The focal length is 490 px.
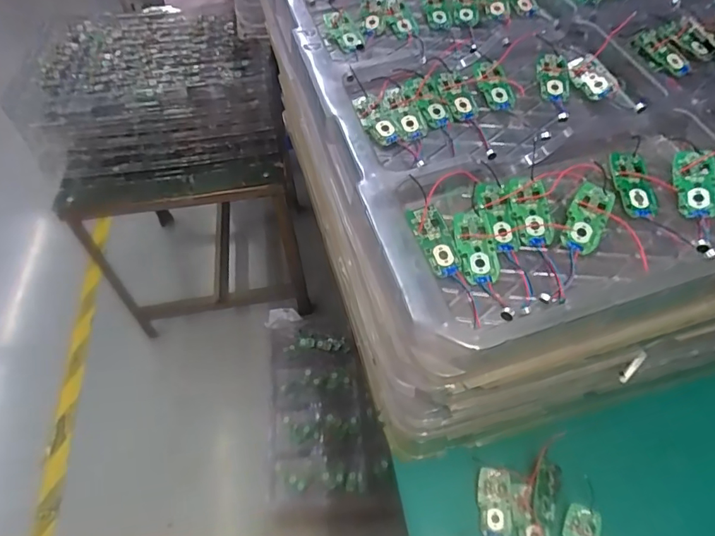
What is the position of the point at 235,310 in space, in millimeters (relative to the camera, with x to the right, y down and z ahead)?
(-305, 105, 1230)

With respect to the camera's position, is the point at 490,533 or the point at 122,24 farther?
the point at 122,24

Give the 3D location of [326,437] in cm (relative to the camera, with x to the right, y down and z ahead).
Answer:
(-6.2, 34.1, 98.7)

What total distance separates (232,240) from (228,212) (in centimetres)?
8.5

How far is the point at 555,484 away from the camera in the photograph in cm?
29.9

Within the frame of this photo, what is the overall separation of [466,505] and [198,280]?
4.440 feet

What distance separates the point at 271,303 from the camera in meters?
1.229

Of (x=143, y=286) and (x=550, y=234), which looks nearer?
(x=550, y=234)

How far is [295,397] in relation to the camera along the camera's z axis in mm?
1050

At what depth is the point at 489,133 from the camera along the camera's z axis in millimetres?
298

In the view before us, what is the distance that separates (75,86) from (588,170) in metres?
0.875

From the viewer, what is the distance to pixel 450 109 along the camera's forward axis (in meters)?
0.303

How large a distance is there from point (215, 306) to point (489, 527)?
1.043 metres

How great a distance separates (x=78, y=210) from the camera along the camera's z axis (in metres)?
0.925

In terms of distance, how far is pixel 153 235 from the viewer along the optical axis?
153.7cm

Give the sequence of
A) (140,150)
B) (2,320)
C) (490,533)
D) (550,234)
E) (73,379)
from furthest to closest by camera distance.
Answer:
(2,320)
(73,379)
(140,150)
(490,533)
(550,234)

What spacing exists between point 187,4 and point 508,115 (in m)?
1.034

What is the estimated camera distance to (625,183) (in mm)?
260

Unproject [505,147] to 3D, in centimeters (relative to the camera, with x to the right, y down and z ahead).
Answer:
(8.7, -7.1, 28.8)

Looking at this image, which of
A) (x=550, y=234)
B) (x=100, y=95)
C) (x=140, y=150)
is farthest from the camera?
(x=140, y=150)

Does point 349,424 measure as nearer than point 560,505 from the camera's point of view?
No

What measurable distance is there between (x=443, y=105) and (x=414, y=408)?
0.184m

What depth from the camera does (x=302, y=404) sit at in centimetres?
103.7
